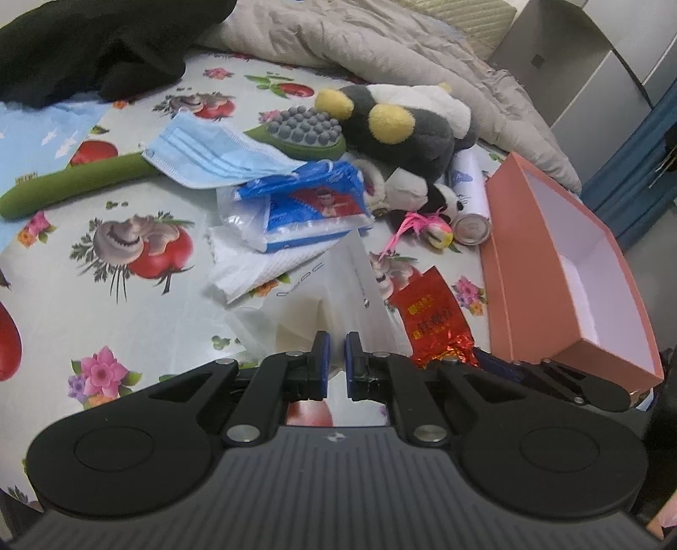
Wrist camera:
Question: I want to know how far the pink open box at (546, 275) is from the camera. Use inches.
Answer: 11.2 inches

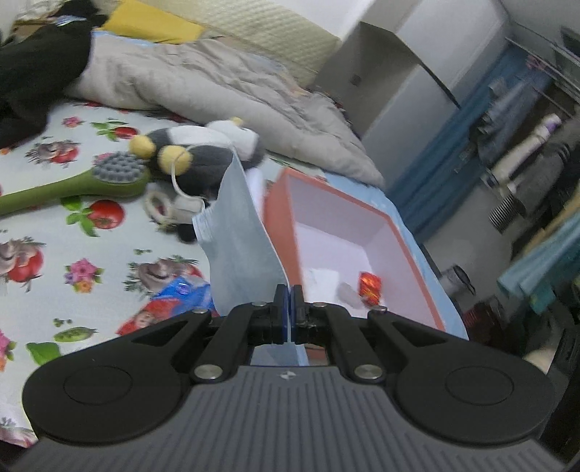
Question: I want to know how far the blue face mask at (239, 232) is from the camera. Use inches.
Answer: 6.9 inches

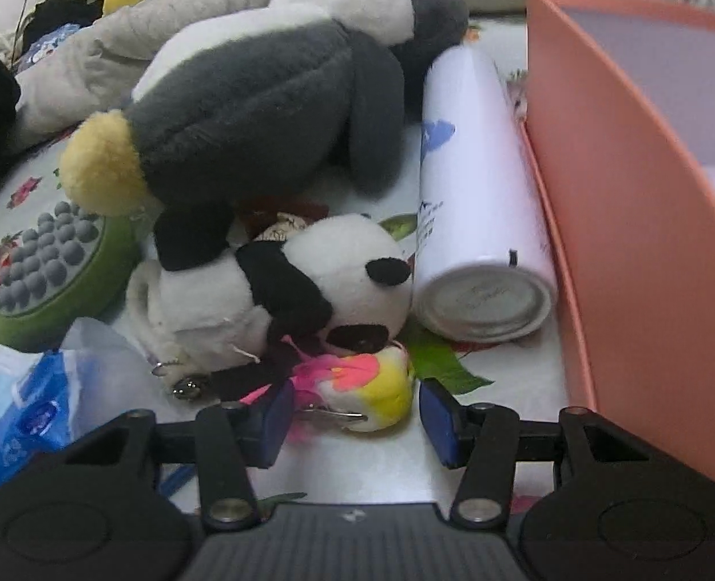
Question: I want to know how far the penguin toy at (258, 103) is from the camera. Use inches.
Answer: 6.7 inches

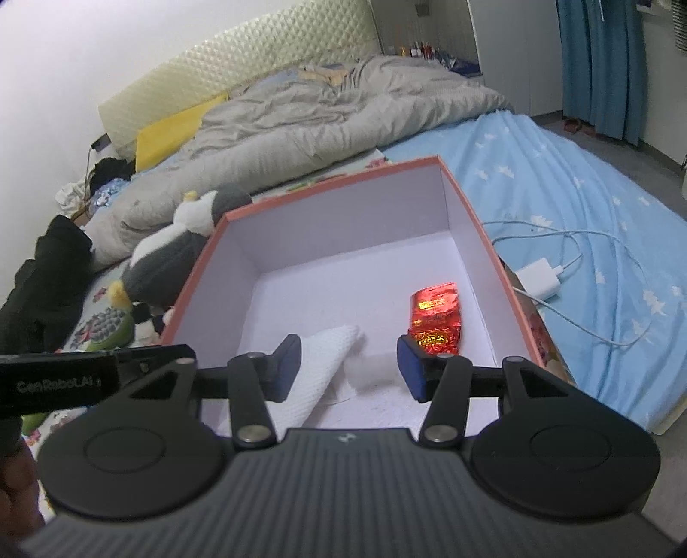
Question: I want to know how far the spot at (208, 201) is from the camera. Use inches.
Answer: 20.0 inches

